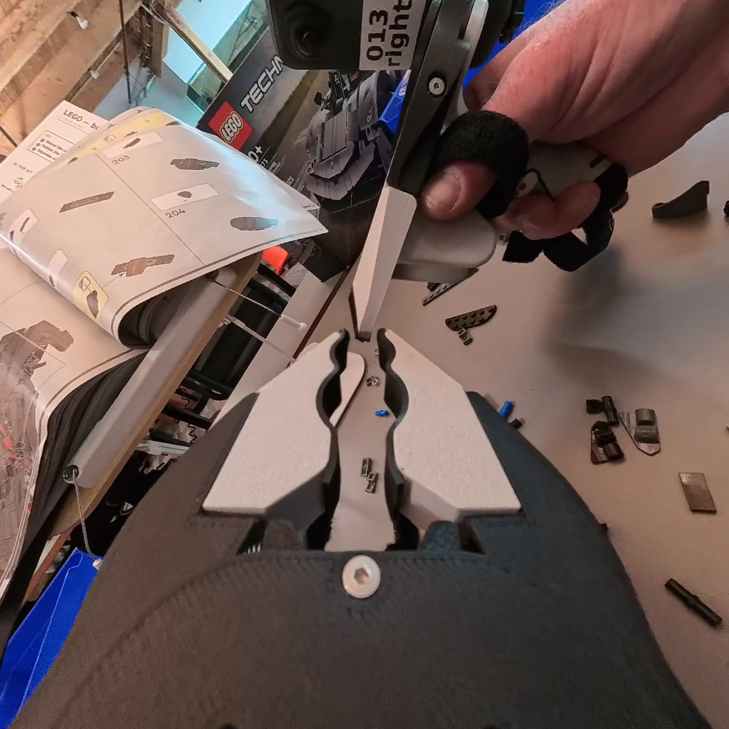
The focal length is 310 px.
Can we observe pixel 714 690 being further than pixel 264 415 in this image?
Yes

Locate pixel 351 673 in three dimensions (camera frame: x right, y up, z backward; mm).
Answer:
(-2, -40, -40)

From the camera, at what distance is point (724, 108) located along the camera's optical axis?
0.127 meters

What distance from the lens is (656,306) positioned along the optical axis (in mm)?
183

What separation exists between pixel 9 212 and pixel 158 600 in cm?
38.7

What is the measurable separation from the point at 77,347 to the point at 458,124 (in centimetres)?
29.1

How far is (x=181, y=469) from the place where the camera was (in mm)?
71

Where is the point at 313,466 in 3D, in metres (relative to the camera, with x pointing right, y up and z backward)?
(-0.012, -0.024, -0.071)

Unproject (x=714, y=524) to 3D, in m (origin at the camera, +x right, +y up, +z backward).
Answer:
(0.148, -0.068, -0.129)

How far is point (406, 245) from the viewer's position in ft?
0.453

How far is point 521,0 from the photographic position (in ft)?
0.507

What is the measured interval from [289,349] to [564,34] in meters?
0.460

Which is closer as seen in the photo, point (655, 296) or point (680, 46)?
point (680, 46)

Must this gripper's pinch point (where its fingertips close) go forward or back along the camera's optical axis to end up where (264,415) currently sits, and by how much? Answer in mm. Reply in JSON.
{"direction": "back", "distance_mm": 66}

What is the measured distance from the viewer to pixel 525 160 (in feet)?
0.410

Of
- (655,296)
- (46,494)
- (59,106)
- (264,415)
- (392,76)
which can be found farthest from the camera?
(392,76)

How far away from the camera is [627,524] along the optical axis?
0.147 m

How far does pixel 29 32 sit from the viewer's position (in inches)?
138.96

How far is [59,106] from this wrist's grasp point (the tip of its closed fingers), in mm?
470

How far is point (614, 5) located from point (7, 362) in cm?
39.7

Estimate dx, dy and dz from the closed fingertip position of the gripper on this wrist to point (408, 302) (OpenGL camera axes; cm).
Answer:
(5.1, 5.7, -20.2)

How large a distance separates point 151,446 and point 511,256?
1.135 ft

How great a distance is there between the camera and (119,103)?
4878 millimetres

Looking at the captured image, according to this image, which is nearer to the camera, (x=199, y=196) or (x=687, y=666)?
(x=687, y=666)

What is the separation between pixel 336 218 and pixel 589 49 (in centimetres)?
40.5

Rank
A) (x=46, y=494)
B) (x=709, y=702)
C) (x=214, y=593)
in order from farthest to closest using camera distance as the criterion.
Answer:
(x=46, y=494) → (x=709, y=702) → (x=214, y=593)

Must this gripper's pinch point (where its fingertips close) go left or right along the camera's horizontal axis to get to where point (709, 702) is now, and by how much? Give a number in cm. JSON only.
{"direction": "right", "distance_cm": 12.5}
